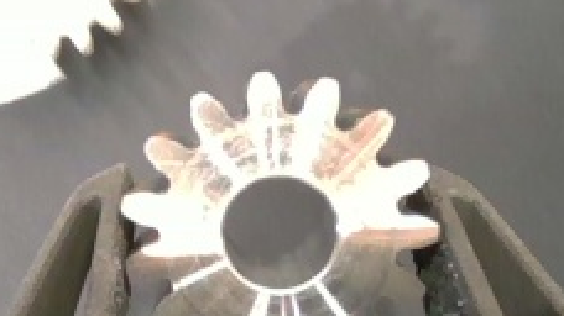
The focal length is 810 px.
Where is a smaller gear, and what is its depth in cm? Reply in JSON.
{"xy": [268, 144], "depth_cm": 10.2}
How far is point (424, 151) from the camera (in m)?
0.204
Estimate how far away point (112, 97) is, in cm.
21.1
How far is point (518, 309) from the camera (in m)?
0.096
